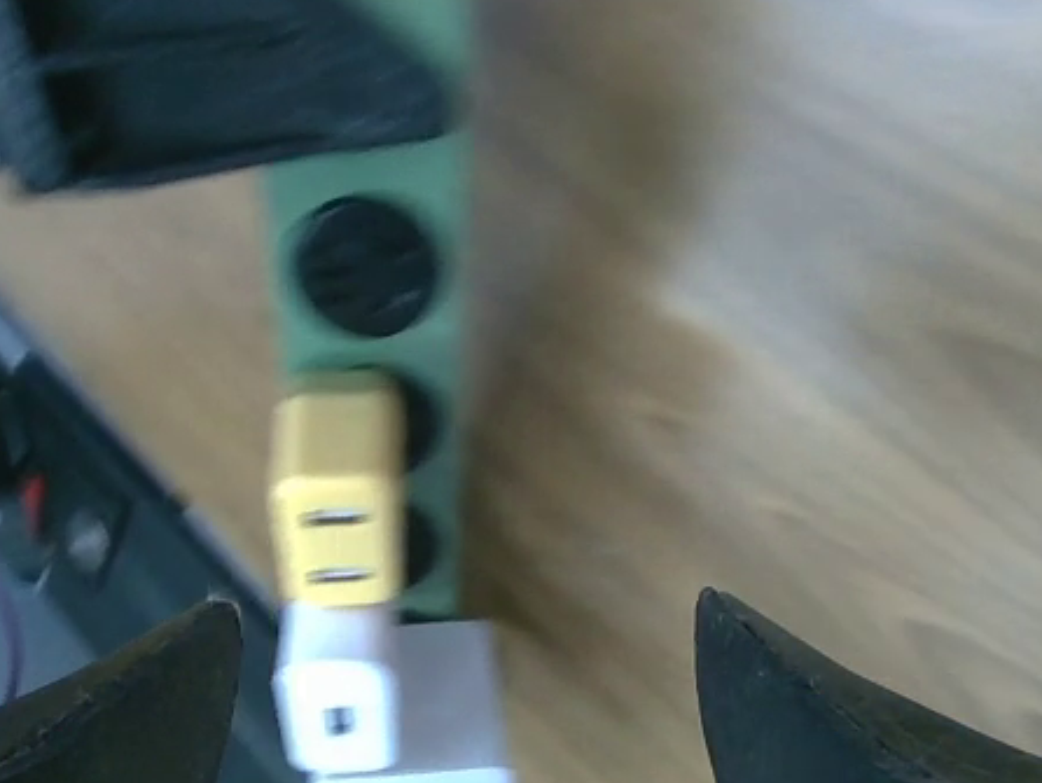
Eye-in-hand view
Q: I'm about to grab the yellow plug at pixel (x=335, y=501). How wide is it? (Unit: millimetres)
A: 29 millimetres
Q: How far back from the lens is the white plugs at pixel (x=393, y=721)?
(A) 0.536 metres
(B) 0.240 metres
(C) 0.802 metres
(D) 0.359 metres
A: B
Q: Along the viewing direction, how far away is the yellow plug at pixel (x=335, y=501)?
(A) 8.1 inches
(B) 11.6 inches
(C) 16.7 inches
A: A
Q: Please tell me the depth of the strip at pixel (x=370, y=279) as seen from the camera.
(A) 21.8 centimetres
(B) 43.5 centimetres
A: A
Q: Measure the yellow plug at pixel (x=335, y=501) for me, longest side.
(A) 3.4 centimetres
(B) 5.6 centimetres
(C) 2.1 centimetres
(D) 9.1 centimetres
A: B
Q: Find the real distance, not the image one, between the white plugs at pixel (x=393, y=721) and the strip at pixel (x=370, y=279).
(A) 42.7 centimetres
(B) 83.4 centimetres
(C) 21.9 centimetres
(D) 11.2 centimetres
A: D
